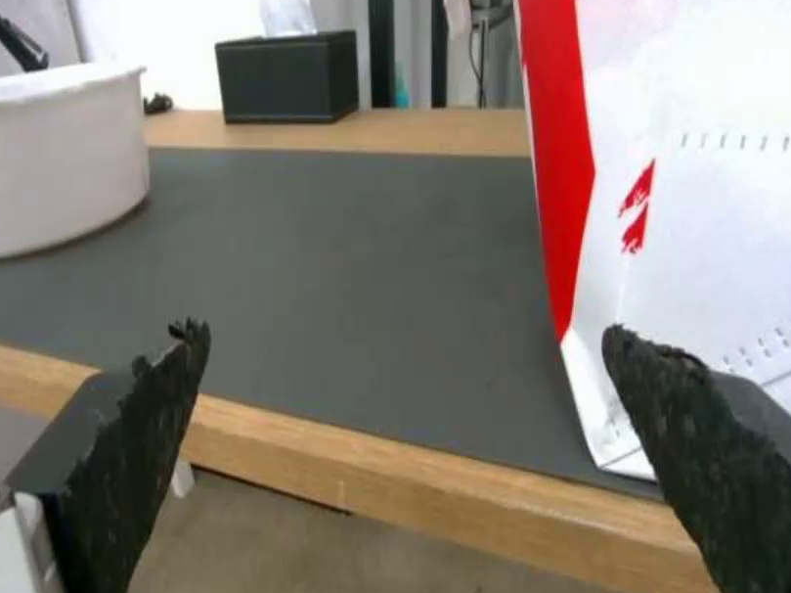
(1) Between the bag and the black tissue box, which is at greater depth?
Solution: Of the bag and the black tissue box, the camera is farther from the black tissue box.
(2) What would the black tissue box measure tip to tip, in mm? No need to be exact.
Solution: A ruler laid along the black tissue box would read about 222 mm.
